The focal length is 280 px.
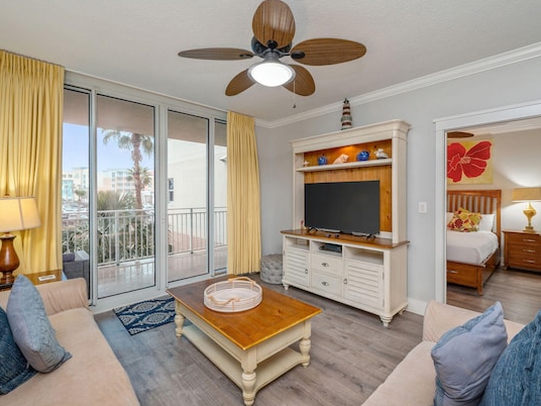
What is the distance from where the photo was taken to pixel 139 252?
3703mm

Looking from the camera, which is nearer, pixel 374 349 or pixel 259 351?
pixel 259 351

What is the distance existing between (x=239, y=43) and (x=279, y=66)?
0.79m

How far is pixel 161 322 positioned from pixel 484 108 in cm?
376

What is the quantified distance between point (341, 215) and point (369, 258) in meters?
0.61

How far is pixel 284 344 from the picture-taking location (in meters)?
1.90

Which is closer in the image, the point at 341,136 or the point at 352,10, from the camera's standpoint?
the point at 352,10

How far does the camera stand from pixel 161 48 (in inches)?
94.2

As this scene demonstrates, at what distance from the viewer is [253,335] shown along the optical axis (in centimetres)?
170

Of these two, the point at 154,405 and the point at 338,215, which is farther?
the point at 338,215

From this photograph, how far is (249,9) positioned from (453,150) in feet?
16.8

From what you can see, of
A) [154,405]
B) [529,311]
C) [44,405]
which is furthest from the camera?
[529,311]

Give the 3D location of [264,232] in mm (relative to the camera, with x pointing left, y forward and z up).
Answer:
(94, 4665, -506)

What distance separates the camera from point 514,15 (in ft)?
6.36

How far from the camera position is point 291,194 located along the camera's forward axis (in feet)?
14.7

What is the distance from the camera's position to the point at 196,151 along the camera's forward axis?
4.05 m

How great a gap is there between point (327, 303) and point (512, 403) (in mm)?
2580

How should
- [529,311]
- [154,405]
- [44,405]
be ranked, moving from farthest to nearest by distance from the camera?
1. [529,311]
2. [154,405]
3. [44,405]

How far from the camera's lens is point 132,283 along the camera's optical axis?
3539 mm

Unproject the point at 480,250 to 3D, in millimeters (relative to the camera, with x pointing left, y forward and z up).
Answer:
(-2799, 3669, -640)

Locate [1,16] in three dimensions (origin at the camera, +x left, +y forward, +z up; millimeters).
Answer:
(1898, 1970, 1312)

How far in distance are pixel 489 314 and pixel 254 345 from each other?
119 cm

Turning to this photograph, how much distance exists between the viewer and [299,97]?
3519 millimetres
